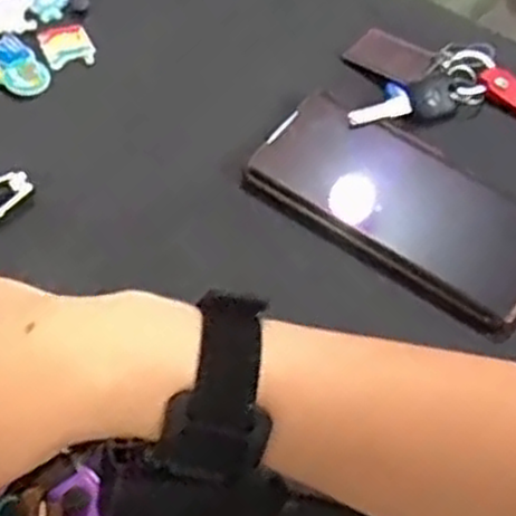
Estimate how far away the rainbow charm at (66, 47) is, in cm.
51.2
